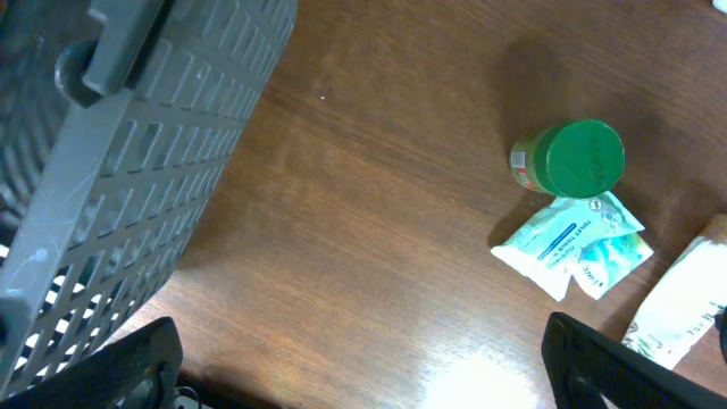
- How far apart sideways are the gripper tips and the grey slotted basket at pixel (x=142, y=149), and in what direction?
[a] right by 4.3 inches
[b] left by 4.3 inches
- b
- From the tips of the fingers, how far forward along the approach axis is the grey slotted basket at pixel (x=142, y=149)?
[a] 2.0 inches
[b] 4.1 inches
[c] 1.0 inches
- b
